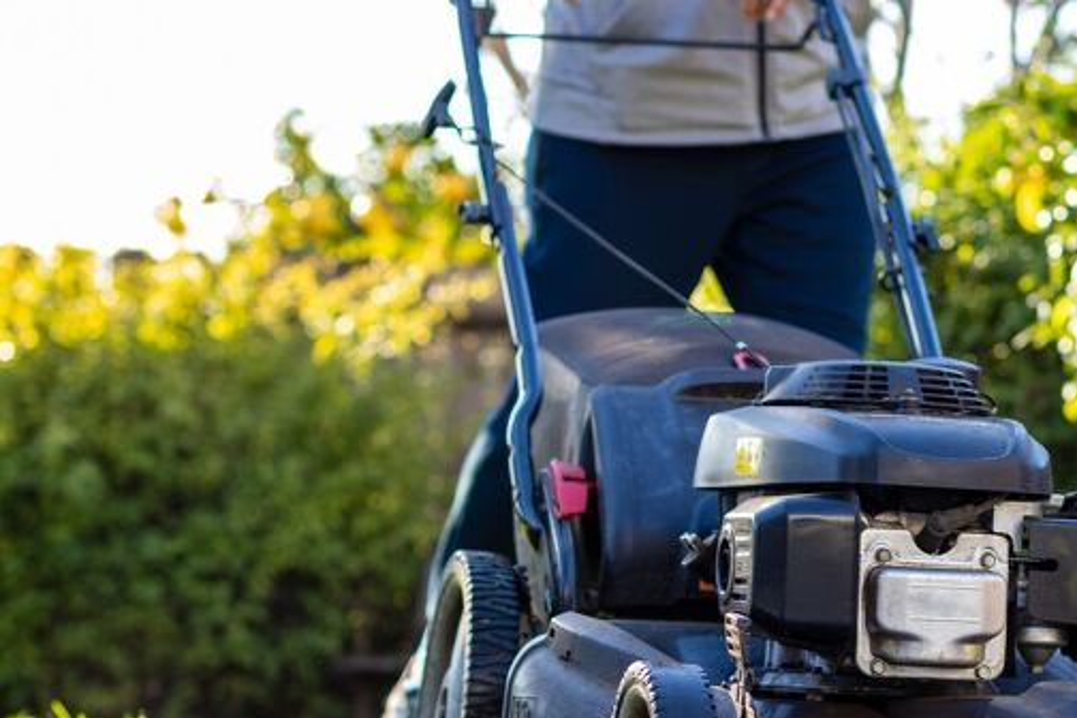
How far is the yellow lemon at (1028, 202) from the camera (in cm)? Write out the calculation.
Opposite edges: (1036, 165), (1027, 230)
Actual size: about 15.3 cm
Size in the image = sqrt((1036 - 1027)^2 + (230 - 165)^2) = 66 px
Focal length: about 3850 px
Distance = focal length * actual size / size in the image = 3850 * 15.3 / 66 = 892.5 cm
